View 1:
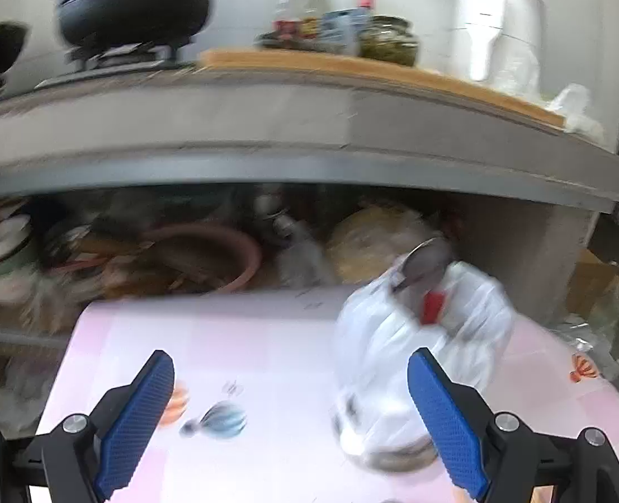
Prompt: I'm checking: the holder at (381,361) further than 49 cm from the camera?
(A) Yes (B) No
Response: B

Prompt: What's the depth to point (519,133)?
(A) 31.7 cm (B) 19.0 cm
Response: A

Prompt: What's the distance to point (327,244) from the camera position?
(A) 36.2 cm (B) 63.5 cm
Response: B

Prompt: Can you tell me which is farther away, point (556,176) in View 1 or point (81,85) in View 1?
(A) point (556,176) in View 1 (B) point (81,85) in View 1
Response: A

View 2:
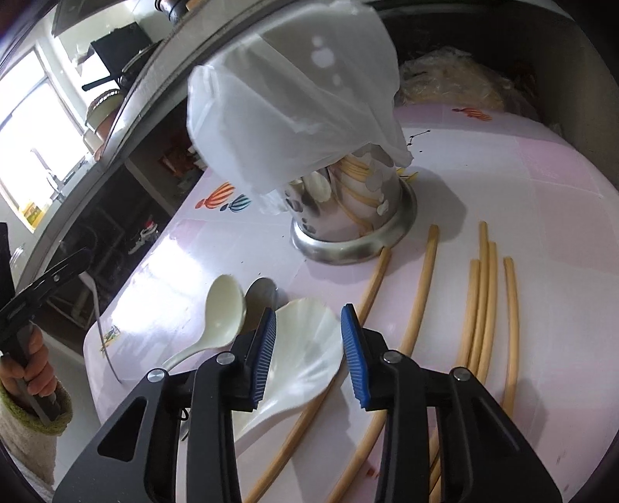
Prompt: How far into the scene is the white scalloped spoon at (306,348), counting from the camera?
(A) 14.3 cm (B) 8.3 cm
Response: A

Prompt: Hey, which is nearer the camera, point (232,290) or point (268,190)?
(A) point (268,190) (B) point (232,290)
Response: A

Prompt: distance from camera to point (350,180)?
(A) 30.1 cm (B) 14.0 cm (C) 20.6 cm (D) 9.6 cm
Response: B

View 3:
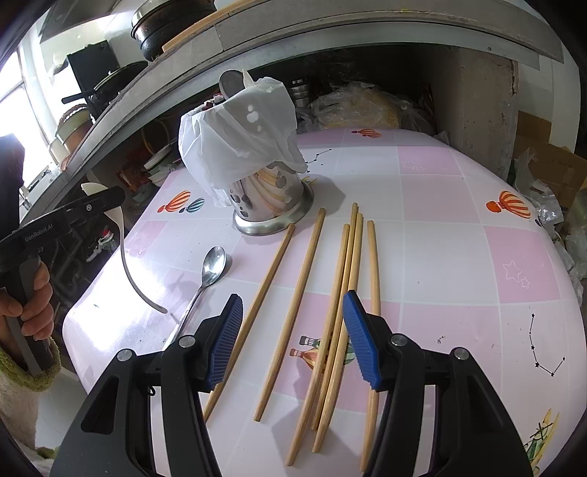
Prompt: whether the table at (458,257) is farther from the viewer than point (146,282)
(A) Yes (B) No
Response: B

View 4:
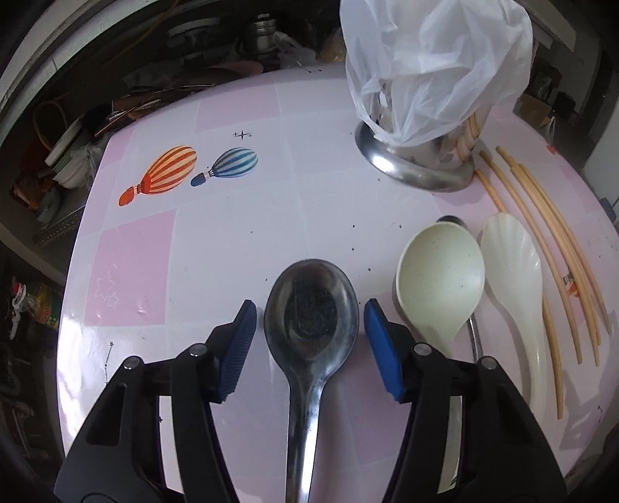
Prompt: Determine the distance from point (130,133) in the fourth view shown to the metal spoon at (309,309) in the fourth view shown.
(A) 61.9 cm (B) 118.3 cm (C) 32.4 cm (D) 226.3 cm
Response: C

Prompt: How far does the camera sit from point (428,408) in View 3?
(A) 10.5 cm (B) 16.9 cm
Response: A

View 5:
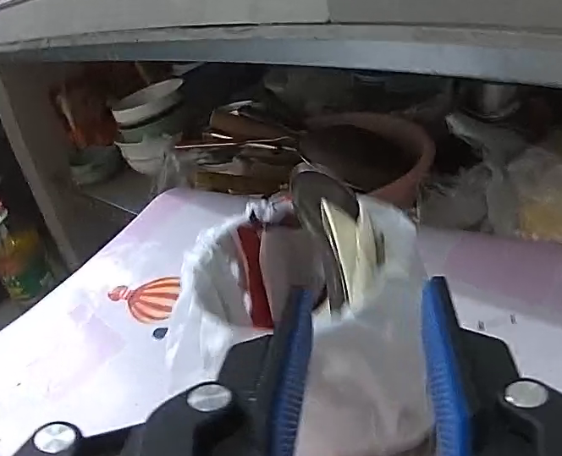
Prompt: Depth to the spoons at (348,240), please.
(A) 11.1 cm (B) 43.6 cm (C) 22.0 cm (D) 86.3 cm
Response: C

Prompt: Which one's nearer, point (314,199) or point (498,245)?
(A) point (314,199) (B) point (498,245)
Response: A

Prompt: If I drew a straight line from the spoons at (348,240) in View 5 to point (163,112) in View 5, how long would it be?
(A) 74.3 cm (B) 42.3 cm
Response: A

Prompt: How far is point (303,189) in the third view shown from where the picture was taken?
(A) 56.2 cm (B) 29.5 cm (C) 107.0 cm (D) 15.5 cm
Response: B

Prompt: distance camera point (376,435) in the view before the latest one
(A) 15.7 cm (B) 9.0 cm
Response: B

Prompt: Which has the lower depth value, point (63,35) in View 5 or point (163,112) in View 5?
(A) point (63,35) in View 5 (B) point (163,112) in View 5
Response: A

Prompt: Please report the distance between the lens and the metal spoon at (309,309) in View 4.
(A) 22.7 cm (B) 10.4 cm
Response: B

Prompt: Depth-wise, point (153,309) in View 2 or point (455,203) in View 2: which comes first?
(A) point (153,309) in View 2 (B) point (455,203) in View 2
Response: B

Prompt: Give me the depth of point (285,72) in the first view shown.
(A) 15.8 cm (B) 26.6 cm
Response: B

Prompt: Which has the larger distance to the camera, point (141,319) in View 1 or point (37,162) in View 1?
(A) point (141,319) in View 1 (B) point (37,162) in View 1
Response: A

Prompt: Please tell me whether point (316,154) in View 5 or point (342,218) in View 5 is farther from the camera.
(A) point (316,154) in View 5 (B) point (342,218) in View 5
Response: A

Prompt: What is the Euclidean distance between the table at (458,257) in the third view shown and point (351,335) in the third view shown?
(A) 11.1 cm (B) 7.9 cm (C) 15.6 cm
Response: C

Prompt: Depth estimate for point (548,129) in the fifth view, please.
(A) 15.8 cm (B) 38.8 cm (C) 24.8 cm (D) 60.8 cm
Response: D

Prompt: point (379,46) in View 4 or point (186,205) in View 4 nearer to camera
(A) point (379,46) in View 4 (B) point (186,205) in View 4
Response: A

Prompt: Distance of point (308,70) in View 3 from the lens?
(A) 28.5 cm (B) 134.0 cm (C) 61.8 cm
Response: C

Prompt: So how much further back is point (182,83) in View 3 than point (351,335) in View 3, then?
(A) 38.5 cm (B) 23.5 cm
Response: B

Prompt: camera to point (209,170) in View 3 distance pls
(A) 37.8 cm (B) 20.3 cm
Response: B

